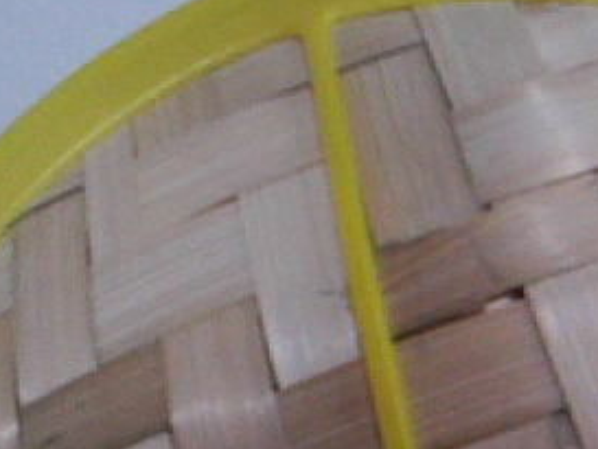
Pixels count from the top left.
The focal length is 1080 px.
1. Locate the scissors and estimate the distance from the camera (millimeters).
I'd need a view that shows the scissors, and this one doesn't.
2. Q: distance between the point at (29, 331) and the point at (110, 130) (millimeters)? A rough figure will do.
Approx. 33 millimetres.
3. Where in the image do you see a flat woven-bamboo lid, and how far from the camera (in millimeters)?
(458, 369), 128 millimetres
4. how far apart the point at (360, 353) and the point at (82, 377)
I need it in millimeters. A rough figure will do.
Approx. 39 millimetres.
